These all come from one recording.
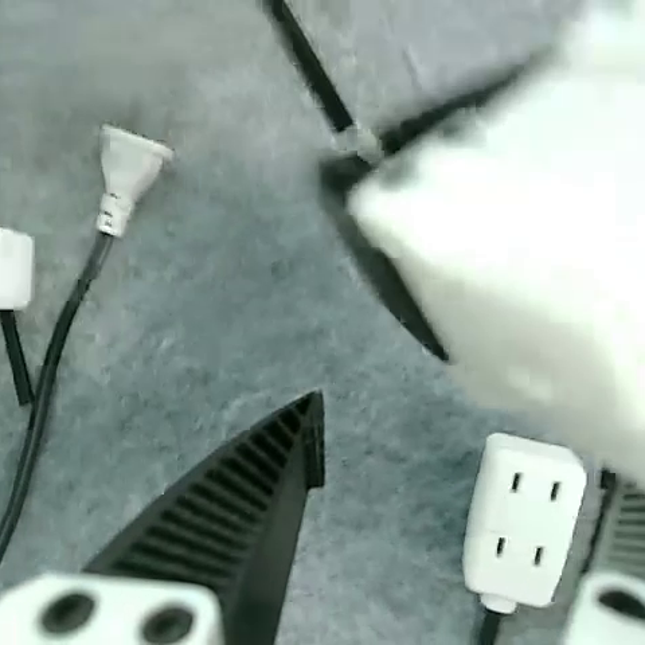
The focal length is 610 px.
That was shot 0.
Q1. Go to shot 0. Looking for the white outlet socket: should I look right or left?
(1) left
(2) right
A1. (2) right

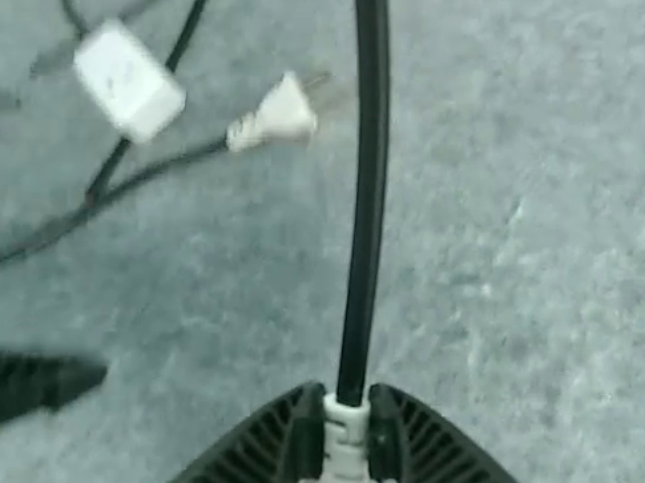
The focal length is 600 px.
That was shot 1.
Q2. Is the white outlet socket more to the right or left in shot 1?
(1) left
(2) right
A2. (1) left

